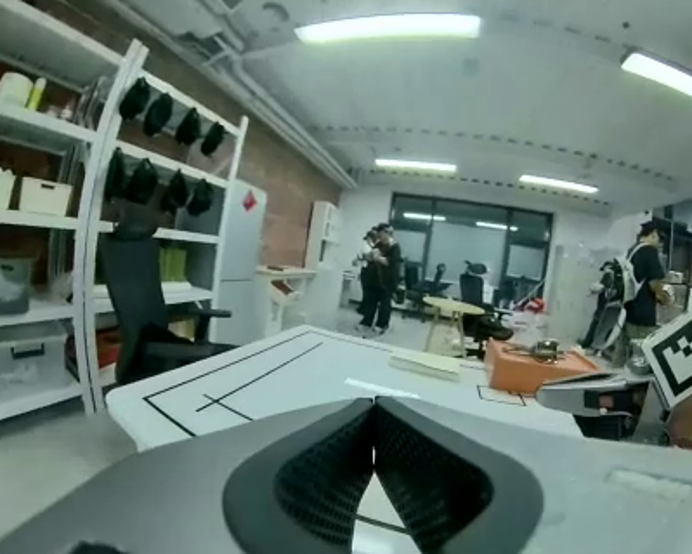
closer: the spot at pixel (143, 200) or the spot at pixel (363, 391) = spot at pixel (363, 391)
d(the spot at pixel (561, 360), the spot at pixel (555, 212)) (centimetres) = 528
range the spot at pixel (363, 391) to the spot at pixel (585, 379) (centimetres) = 36
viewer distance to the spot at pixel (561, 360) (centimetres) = 48
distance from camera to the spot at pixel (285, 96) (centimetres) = 294
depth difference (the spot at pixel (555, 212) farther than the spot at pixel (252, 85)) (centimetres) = 192
